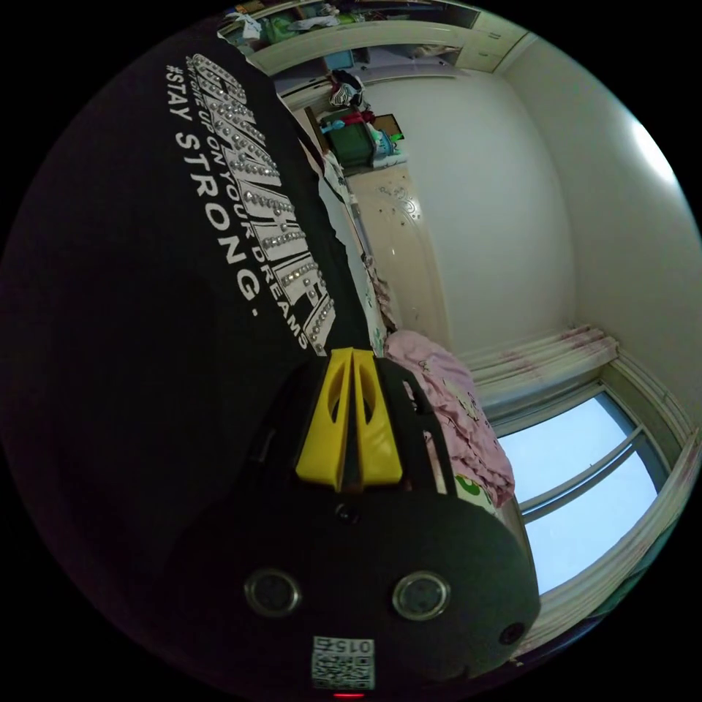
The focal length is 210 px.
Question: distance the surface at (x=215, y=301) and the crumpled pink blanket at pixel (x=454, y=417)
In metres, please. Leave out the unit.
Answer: 1.66

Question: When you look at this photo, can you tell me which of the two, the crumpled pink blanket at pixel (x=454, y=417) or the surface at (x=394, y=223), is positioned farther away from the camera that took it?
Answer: surface at (x=394, y=223)

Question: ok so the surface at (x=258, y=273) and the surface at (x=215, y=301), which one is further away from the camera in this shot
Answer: surface at (x=258, y=273)

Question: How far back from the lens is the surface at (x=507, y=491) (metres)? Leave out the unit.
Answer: 1.28

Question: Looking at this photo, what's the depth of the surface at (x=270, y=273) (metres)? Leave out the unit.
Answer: 0.27

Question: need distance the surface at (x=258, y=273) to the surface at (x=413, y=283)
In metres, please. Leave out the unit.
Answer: 2.95

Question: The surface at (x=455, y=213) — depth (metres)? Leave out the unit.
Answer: 2.23

